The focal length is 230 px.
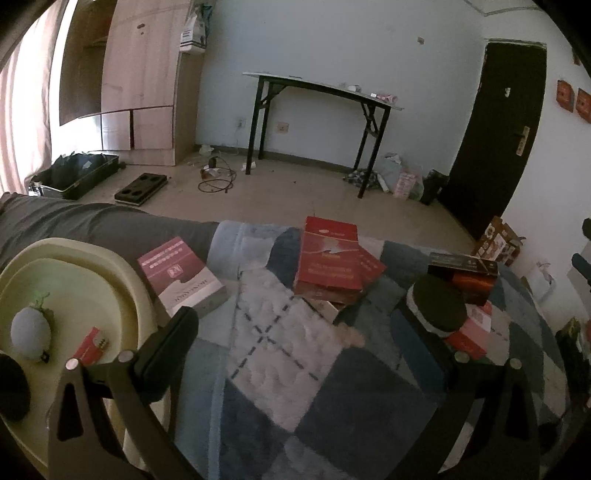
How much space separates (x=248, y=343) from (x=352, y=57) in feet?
6.59

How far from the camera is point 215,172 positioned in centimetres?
147.7

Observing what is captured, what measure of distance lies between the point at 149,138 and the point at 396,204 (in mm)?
2001

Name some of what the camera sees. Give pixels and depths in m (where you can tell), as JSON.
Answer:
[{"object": "dark door", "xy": [495, 129]}, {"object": "round dark tin", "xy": [439, 306], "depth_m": 0.182}, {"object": "small red box", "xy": [88, 347]}, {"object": "black folding table", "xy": [317, 88]}, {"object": "pink-red box", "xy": [472, 332], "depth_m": 0.190}, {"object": "dark box", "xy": [461, 273], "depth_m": 0.206}]

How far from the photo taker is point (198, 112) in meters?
1.62

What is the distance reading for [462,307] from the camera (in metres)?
0.18

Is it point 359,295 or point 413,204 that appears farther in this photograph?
point 413,204

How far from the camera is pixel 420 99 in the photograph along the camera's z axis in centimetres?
149.7

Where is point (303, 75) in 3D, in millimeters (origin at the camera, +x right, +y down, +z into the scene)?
(84, -1332, 1456)

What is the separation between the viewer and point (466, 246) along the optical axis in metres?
1.49

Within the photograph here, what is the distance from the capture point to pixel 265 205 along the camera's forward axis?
4.258ft

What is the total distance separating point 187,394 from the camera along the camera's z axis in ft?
0.45

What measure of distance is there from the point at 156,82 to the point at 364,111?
156.6 centimetres

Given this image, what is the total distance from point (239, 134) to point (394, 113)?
1360mm

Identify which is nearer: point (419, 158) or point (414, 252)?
point (414, 252)

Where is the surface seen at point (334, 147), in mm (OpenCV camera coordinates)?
(370, -844, 1870)

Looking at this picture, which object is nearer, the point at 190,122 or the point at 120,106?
the point at 120,106

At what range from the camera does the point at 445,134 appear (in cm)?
168.0
